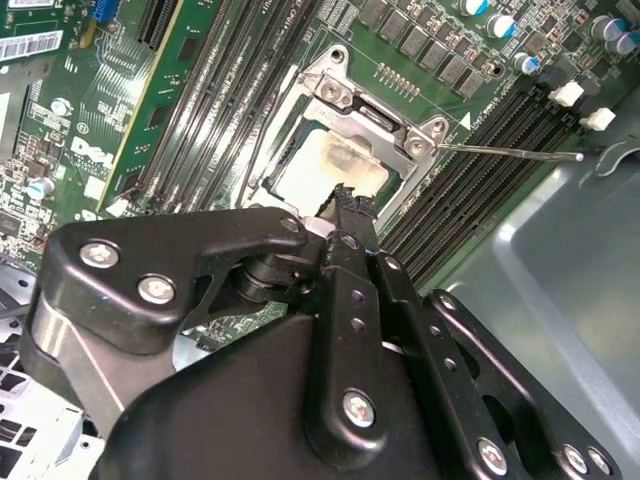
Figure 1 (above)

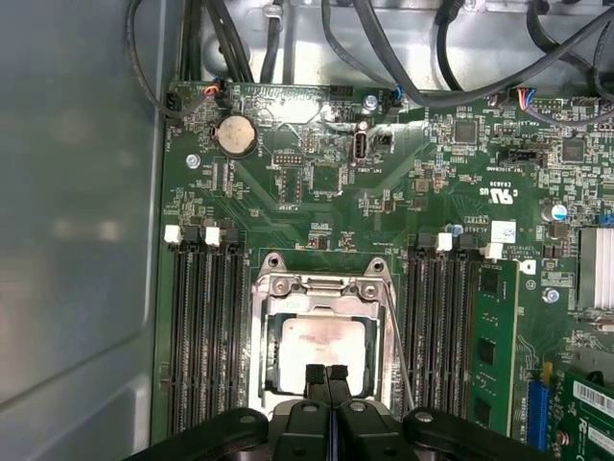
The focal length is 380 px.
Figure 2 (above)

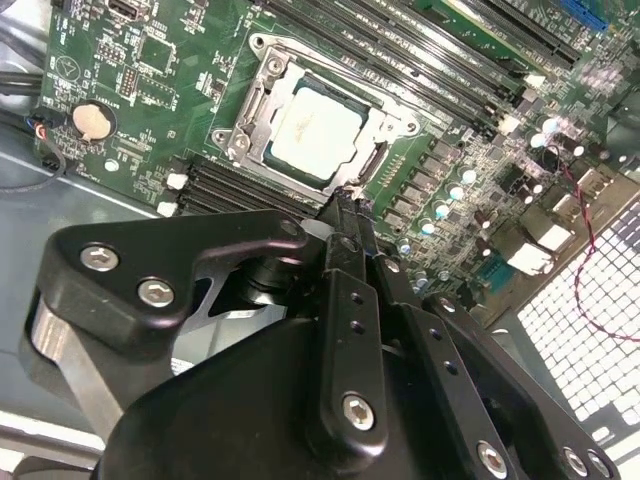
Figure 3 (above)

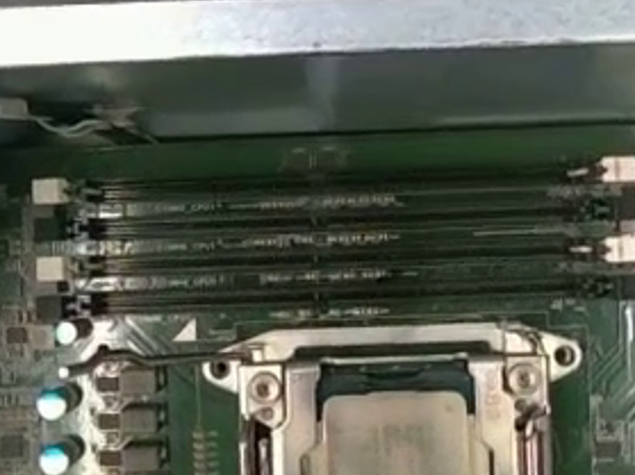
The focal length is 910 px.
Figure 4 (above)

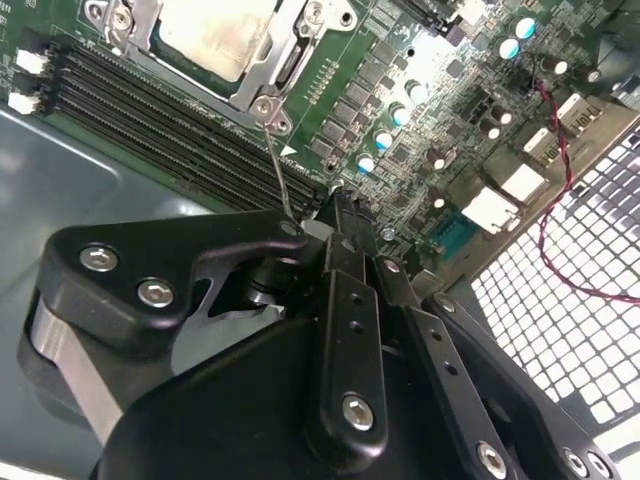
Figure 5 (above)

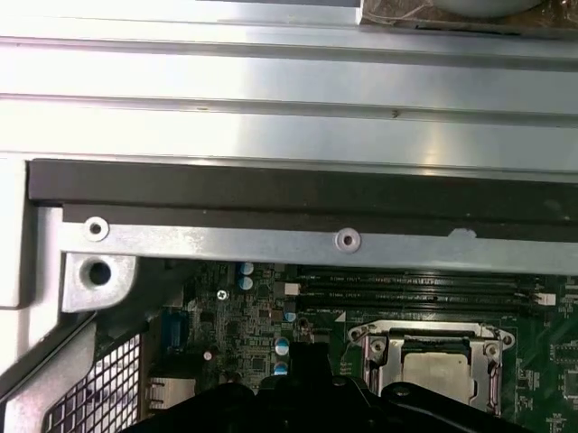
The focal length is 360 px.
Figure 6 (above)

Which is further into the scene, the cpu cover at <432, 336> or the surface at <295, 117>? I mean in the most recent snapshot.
The farther one is the surface at <295, 117>.

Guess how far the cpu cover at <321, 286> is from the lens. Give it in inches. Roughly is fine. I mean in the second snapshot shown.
8 inches from the camera.

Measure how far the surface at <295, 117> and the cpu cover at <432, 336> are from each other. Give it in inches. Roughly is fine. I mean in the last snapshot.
Around 7 inches.

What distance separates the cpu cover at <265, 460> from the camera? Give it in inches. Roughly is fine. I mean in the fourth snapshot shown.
It's about 10 inches away.

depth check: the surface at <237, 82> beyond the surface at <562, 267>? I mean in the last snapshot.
yes

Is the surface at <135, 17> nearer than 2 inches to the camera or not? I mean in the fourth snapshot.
no

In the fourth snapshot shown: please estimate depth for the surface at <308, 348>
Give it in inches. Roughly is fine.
10 inches or so.

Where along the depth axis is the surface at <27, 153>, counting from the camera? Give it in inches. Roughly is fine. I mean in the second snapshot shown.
4 inches from the camera.

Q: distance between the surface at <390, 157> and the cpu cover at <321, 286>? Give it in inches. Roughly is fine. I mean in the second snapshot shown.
My estimate is 3 inches.

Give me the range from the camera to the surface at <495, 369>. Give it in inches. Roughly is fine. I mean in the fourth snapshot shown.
9 inches from the camera.

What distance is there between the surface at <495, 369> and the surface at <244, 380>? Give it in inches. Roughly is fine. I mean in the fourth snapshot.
Close to 3 inches.

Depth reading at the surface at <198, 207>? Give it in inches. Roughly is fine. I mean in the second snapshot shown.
8 inches.

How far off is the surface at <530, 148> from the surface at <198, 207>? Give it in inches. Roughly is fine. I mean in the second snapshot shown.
roughly 7 inches

